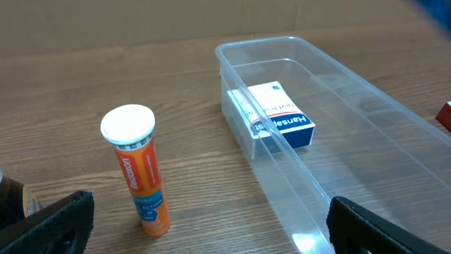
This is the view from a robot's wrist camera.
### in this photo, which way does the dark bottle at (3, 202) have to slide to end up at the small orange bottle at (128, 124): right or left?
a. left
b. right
b. right

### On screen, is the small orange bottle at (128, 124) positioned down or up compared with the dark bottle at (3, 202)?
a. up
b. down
a. up

